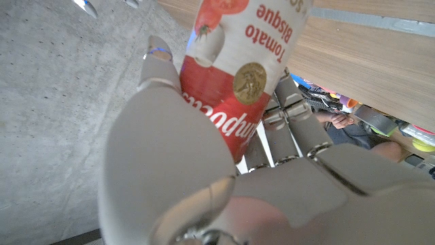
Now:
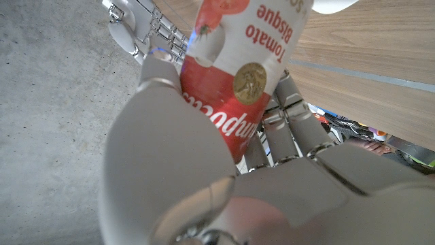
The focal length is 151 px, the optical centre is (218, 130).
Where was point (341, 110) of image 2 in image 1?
[318, 77]
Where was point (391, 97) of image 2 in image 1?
[385, 54]
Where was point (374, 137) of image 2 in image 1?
[343, 109]
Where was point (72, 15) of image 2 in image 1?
out of view
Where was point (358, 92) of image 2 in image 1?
[345, 50]
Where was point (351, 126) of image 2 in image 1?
[322, 99]
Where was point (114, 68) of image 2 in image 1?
[24, 13]
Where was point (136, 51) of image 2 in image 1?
out of view
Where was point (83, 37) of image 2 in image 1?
out of view
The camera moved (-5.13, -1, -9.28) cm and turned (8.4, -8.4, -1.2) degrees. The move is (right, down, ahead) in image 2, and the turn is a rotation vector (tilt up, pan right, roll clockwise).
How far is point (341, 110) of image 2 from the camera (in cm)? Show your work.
Same point in image 1: (318, 77)
Lens distortion: small, but non-square pixels can throw off triangulation
Depth by eye ~ 47.3 cm
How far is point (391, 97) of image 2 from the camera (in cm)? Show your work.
Same point in image 1: (385, 54)
Lens distortion: small, but non-square pixels can throw off triangulation
Depth by eye ~ 29.4 cm
